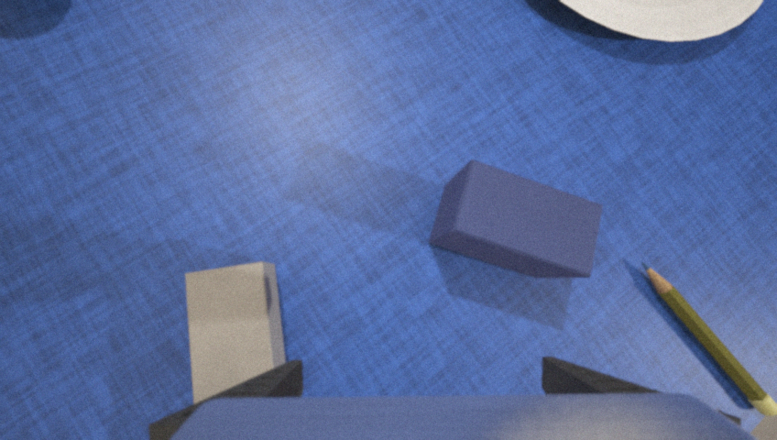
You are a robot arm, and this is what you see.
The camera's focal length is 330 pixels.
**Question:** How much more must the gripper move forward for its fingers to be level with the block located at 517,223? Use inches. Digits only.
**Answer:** 1.8

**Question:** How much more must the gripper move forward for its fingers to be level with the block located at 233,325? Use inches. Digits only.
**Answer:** 1.4

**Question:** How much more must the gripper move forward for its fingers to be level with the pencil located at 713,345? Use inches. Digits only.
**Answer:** 3.4

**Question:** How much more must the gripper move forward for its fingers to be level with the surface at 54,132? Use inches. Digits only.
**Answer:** 3.1

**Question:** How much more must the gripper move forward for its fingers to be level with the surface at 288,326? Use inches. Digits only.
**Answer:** 2.6

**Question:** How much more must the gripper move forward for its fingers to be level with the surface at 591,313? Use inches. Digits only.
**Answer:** 3.6

